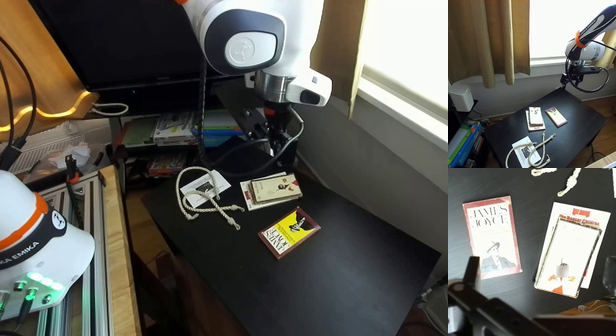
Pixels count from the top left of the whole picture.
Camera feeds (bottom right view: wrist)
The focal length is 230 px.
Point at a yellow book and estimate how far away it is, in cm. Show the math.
Location: (492, 236)
Edges: (486, 199), (500, 276)
Apparent span = √((500 - 486)² + (276 - 199)²) = 78 px
Real span ≈ 18.6 cm
Distance = focal length × real span / apparent span = 230 × 18.6 / 78 = 54.8 cm
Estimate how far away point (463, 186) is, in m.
0.504
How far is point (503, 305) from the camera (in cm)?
9.3
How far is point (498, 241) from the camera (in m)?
0.540
